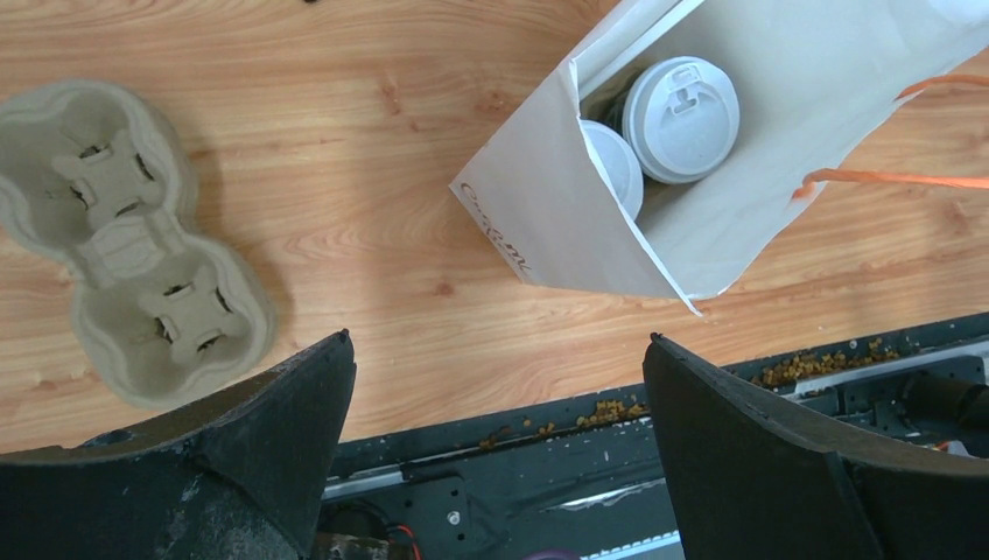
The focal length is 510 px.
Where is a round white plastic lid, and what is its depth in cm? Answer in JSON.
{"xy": [681, 105], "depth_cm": 35.9}
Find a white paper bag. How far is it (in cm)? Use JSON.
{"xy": [819, 58], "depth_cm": 31.5}
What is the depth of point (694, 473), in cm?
11.1
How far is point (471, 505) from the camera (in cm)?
44.6
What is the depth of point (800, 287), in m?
0.527
